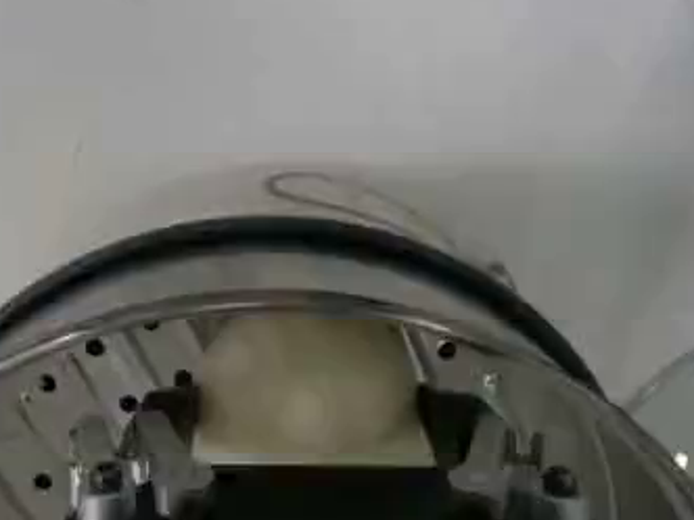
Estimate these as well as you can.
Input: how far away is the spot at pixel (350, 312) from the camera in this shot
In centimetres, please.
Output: 17.5 centimetres
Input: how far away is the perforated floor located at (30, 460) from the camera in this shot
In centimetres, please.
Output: 25.4 centimetres
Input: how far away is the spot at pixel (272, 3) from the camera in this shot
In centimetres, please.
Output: 36.2 centimetres
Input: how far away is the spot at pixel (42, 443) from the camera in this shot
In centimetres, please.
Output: 25.2 centimetres
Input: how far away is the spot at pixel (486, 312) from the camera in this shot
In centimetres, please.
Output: 20.6 centimetres
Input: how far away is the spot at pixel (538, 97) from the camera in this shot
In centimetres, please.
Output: 40.4 centimetres
